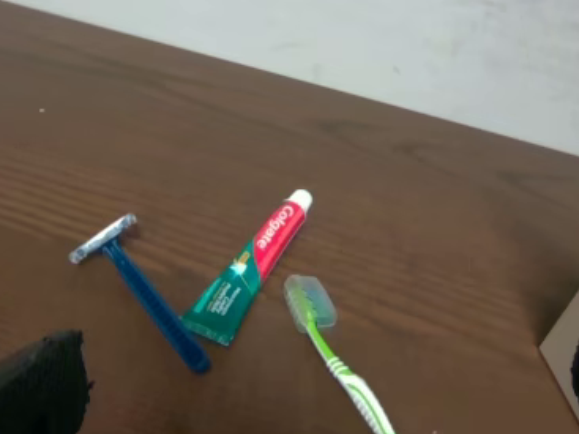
### how much left or right till im lined up with the red-and-green toothpaste tube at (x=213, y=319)
A. left by 6 centimeters
B. right by 6 centimeters
A. left by 6 centimeters

### how far forward along the gripper's pointing direction is the red-and-green toothpaste tube relative to the finger tips
A. 15 centimeters
B. 32 centimeters
C. 67 centimeters
A. 15 centimeters

### Please estimate how far the green toothbrush lies ahead of the gripper tips along its pointing axis.
A. 12 centimeters
B. 18 centimeters
C. 28 centimeters
B. 18 centimeters

### how much further does the gripper need to advance to be level with the blue razor
A. 10 centimeters
B. 20 centimeters
B. 20 centimeters

### how far sideways is the blue razor from the tool tip
A. left by 14 centimeters
B. right by 14 centimeters
A. left by 14 centimeters

